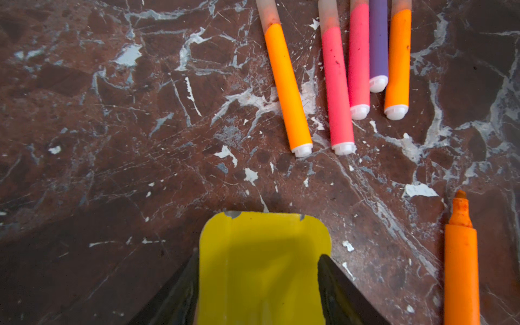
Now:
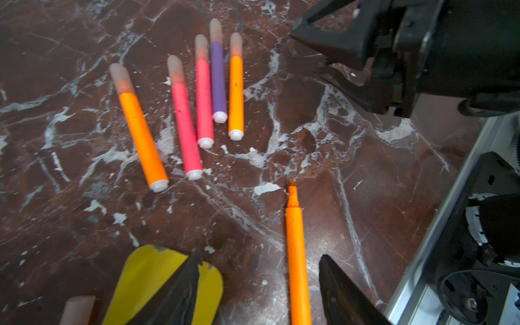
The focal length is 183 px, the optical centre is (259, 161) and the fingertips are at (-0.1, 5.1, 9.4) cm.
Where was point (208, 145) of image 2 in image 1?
[363, 116]
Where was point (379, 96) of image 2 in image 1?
out of view
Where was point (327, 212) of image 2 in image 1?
[494, 245]
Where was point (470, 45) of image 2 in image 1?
out of view
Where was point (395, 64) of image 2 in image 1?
out of view
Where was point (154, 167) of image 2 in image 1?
[302, 126]
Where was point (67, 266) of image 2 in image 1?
[193, 214]
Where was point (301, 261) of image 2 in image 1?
[474, 302]
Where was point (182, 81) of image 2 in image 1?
[338, 26]
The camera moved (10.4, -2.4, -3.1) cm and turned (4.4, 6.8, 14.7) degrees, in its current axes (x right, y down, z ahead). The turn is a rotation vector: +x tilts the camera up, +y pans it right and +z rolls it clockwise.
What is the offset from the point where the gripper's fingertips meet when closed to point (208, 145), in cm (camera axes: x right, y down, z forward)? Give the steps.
Match in image 1: (363, 116)
Lens distortion: small
With the camera's turn undone = (363, 116) rotated by (-4.4, -6.8, -14.7) degrees = (323, 112)
Shift in x = 323 - 208 = 115 px
Pixels from centre = 323 - 259 = 64 px
Depth = (focal length * move right - pixels from centre * move ahead) / shift = (183 * 10.4 - 64 * (-3.1)) / 115 = (1903.2 - (-198.4)) / 115 = 2101.6 / 115 = 18.3 cm
Right of the camera = (x - centre x) * depth / focal length = (208 - 259) * 18.3 / 183 = -5.1 cm
Down from the camera = (y - centre y) * depth / focal length = (145 - 161) * 18.3 / 183 = -1.6 cm
Offset = (right, down, depth) - fingertips = (-5.1, -1.6, 18.3) - (-0.1, 5.1, 9.4) = (-5.0, -6.7, 8.9) cm
Would the fingertips close on that exact spot? no
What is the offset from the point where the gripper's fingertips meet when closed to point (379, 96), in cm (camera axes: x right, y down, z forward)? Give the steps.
Match in image 1: out of view, so can't triangulate
Depth ~ 14.3 cm
Right of the camera ~ 9.4 cm
Down from the camera ~ -4.8 cm
Offset = (right, down, depth) - fingertips = (9.4, -4.8, 14.3) - (-0.1, 5.1, 9.4) = (9.5, -9.9, 4.9) cm
Would the fingertips close on that exact spot? no
